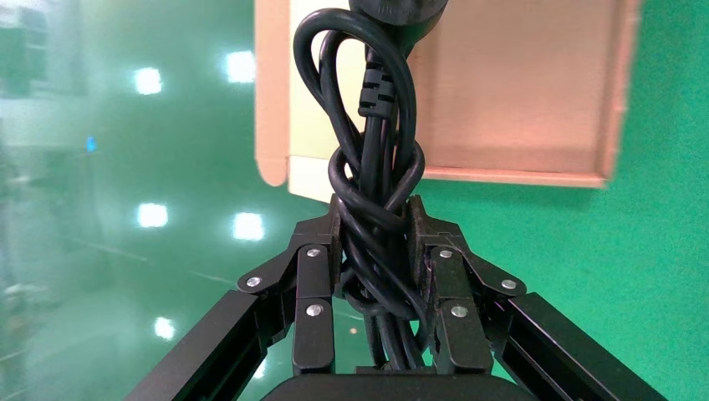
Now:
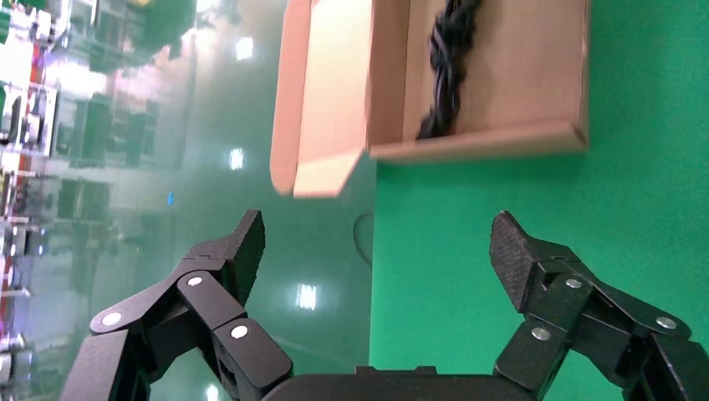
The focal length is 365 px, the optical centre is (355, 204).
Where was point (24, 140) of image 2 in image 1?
out of view
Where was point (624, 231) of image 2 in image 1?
[624, 257]
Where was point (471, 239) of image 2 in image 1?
[482, 250]
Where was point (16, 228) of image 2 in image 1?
out of view
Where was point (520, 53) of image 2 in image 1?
[546, 77]
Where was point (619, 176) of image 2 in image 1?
[626, 210]
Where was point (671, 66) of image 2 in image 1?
[689, 117]
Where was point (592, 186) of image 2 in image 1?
[601, 216]
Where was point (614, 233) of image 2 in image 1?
[616, 258]
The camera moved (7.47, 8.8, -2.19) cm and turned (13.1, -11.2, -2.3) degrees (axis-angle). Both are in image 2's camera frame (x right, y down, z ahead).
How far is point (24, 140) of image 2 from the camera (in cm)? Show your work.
Same point in image 1: out of view, so can't triangulate
Depth by eye ~ 317.2 cm
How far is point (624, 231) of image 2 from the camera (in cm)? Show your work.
Same point in image 1: (624, 257)
Lens distortion: small
Without the rotation = (624, 257) rotated by (-13.1, 11.2, 2.3) degrees = (778, 384)
Parallax in x = 778 - 624 = 154 px
Pixels from centre = 778 - 355 = 423 px
Depth = (focal length * move right - pixels from centre * move ahead) / parallax = (365 * 7.47 - 423 * (-2.19)) / 154 = (2726.55 - (-926.37)) / 154 = 3652.92 / 154 = 23.7 cm
